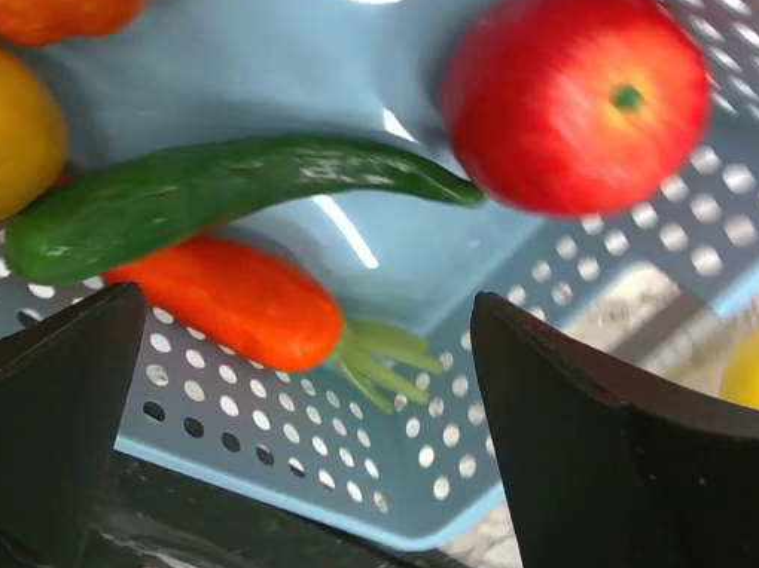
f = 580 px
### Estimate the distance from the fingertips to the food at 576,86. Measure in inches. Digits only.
4

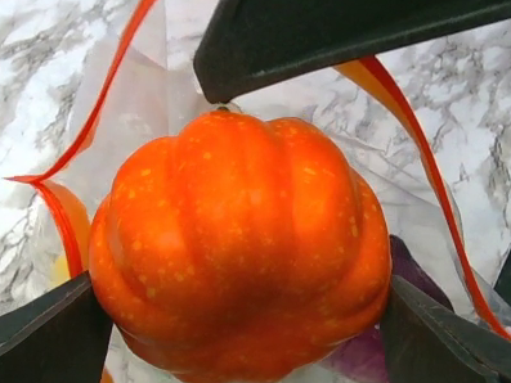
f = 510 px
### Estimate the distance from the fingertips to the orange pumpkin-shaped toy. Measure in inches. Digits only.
2

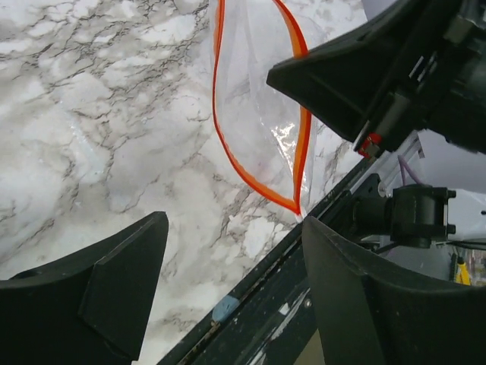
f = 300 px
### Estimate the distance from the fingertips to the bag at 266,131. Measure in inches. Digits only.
11

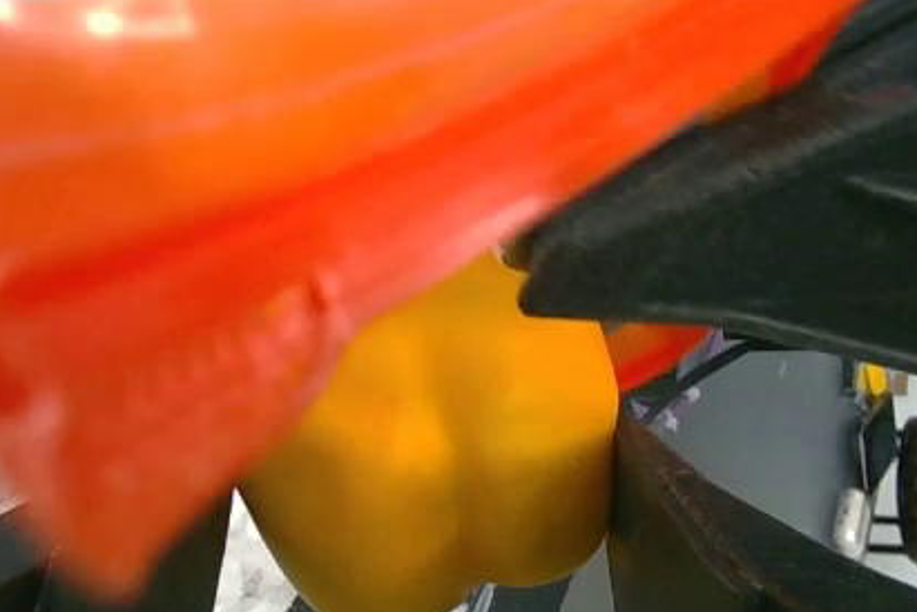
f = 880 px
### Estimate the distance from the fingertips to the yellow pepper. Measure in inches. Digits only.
1

